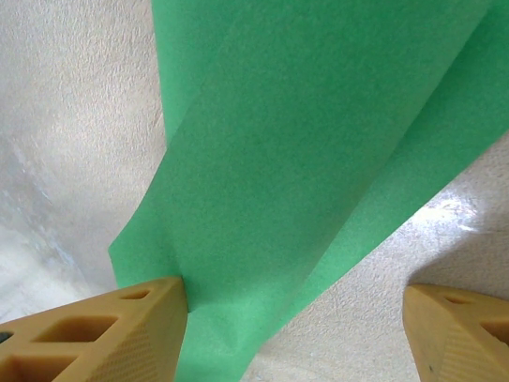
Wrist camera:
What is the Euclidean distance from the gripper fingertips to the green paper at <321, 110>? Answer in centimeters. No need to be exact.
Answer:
Approximately 5 cm.
